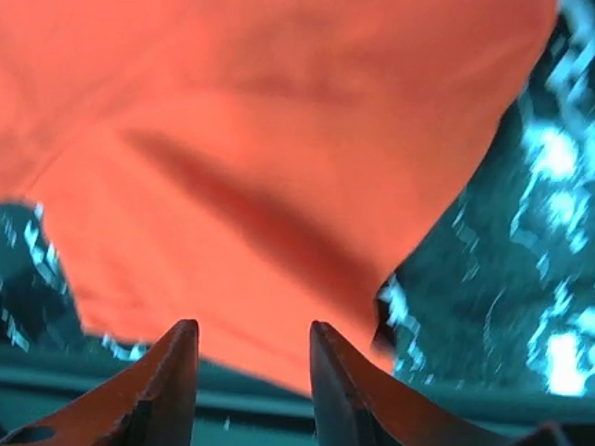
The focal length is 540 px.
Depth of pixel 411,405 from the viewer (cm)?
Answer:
Roughly 8.8 cm from the viewpoint.
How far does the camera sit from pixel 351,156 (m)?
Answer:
The camera is 0.181 m from pixel 351,156.
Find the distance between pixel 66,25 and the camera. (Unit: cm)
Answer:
19.7 cm.
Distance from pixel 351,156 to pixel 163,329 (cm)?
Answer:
That's roughly 13.6 cm.
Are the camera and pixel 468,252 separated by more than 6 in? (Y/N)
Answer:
Y.
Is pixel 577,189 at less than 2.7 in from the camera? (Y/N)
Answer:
N.
